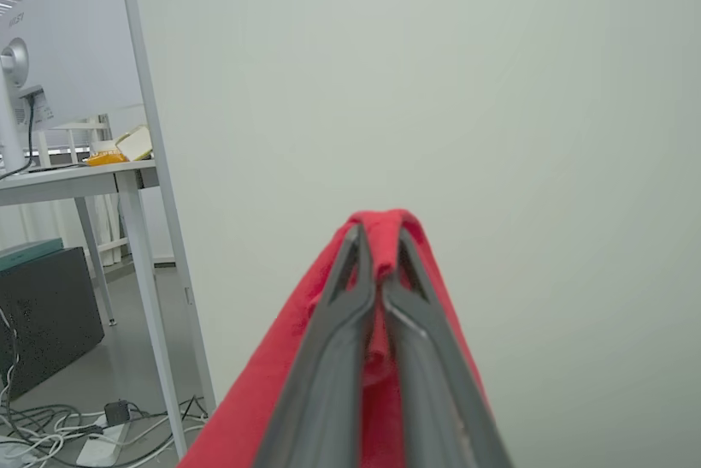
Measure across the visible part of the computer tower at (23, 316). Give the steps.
Physical size ≈ 38.3 cm
Edge pixels: (7, 268), (44, 379)
Apparent size = √((44 - 7)² + (379 - 268)²) = 117 px
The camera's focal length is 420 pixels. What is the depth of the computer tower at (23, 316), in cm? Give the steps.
Depth = focal length × physical size / apparent size = 420 × 38.3 / 117 = 137.5 cm
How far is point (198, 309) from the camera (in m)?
0.784
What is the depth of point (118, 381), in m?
1.362
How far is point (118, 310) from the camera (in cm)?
197.9
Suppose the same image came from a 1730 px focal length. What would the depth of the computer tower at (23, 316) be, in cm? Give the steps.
Depth = focal length × physical size / apparent size = 1730 × 38.3 / 117 = 566.3 cm
